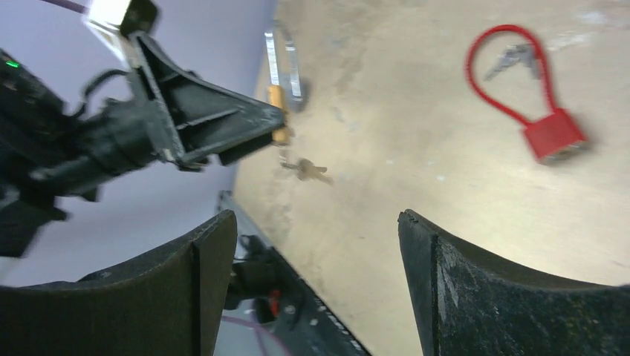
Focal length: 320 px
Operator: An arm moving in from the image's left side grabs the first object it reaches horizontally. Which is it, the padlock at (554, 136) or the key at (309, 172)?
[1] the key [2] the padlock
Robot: [1] the key
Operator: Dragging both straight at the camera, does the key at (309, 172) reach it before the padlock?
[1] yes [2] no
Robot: [2] no
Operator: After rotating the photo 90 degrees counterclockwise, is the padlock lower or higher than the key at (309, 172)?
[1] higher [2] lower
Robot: [1] higher
